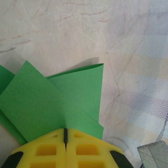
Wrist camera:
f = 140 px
Distance and direction, both horizontal and vertical, from the gripper's aim to the paper seen at <52, 101>?
=> 0.7 cm to the left, 3.1 cm up
